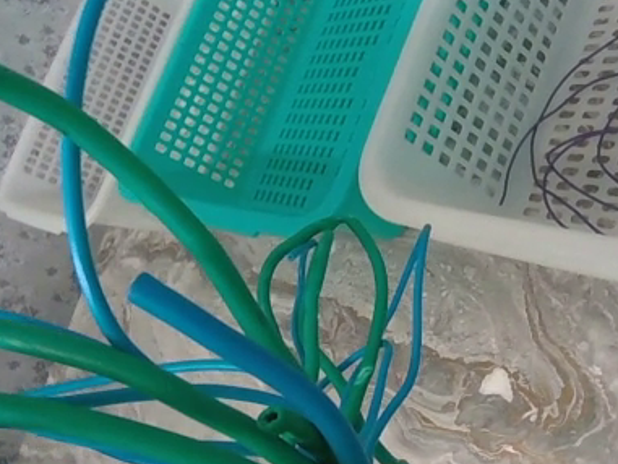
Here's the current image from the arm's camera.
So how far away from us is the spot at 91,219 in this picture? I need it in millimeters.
542 mm.

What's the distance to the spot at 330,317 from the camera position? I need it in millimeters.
464 mm.

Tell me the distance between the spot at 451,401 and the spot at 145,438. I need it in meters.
0.336 m.

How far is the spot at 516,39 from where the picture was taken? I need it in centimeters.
38.7 cm.

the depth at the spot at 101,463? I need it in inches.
22.9 in.

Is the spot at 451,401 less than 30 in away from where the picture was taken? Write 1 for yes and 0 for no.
1

